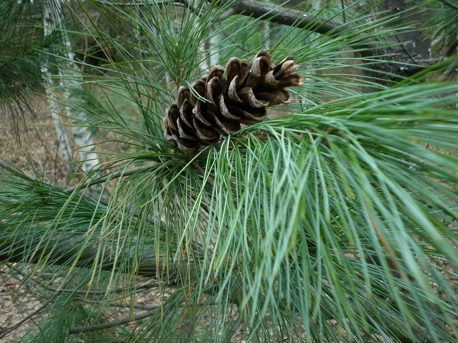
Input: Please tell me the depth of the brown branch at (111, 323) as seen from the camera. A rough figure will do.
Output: about 115 cm
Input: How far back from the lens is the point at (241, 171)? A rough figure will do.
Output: about 69 cm
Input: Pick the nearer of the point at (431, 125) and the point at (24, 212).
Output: the point at (431, 125)
